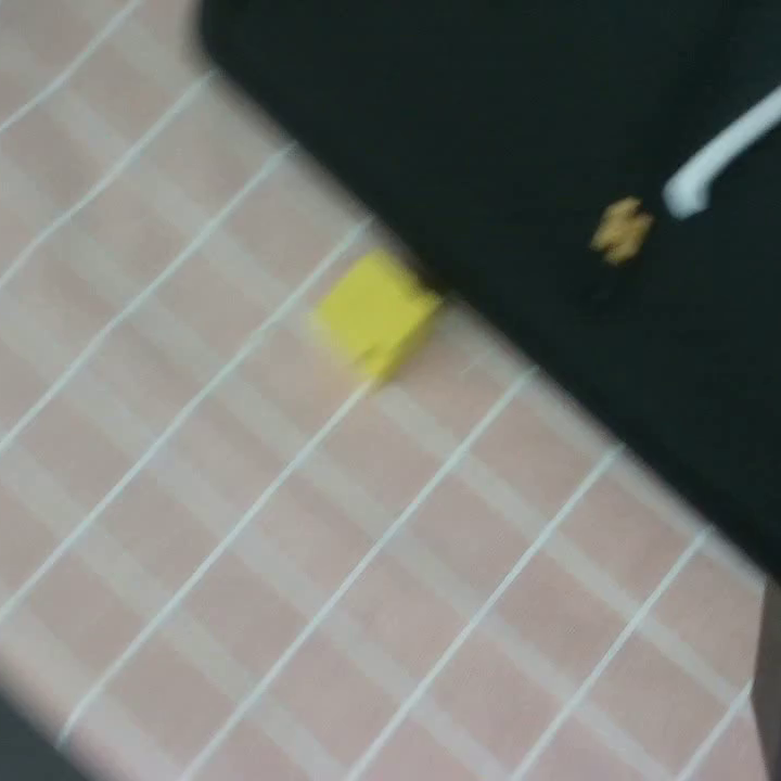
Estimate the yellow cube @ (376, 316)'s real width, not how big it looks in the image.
4.8 centimeters

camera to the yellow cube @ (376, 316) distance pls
39.1 centimeters

